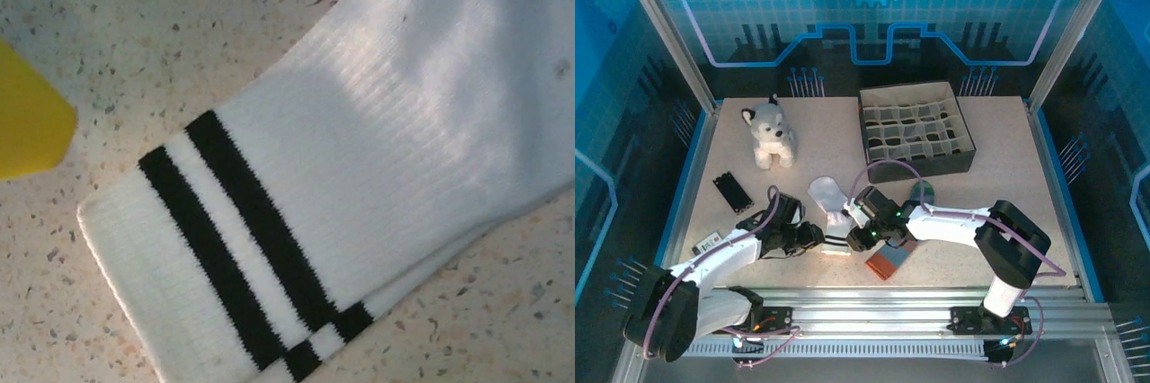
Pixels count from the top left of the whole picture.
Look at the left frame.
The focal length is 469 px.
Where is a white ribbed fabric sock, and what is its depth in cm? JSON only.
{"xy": [392, 143], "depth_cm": 12.6}
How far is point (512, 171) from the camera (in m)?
0.121
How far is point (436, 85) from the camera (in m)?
0.122
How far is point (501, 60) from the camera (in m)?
0.118
